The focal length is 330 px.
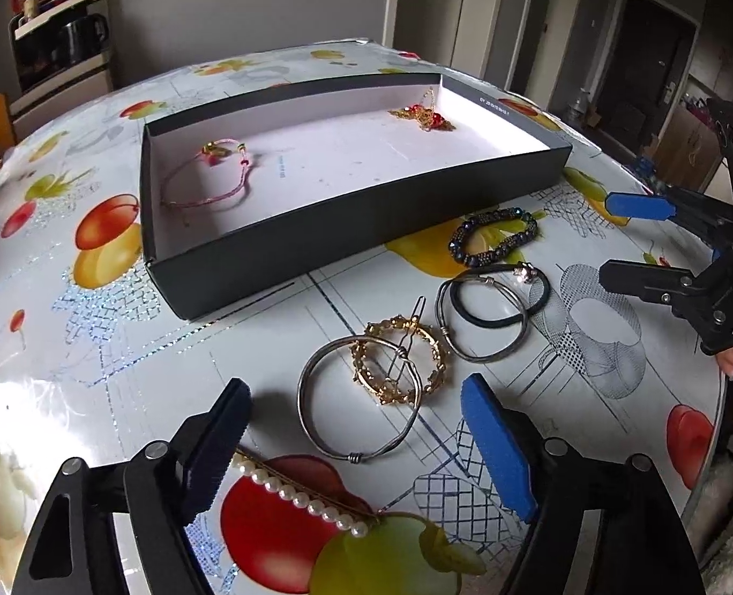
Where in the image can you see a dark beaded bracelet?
(494,238)

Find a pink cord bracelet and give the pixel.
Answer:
[208, 179]

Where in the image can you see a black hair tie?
[505, 300]

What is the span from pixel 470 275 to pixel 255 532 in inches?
5.96

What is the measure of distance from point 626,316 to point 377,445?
172mm

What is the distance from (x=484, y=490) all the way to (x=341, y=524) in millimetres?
54

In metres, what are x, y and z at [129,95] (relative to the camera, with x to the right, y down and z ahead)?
(-0.378, -0.326, 0.353)

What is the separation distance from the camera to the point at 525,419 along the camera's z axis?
84 millimetres

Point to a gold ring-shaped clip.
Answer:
(401,367)

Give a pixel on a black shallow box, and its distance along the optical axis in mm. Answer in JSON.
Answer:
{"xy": [358, 222], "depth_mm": 150}

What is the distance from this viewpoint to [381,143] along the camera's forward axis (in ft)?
0.79

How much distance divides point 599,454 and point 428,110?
0.30 meters

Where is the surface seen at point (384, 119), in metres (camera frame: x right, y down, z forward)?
(0.017, -0.164, 0.273)

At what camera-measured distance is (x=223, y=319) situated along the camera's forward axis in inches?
5.50

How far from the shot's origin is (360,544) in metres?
0.09

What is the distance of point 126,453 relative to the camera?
0.10 metres

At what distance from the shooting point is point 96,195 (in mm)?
194

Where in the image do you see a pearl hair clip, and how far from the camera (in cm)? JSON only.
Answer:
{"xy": [299, 495], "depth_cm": 9.6}

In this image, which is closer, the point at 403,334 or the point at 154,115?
the point at 403,334

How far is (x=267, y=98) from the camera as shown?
225 mm

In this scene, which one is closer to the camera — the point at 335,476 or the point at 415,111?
the point at 335,476

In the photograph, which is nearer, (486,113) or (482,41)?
(486,113)

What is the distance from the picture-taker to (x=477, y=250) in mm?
181
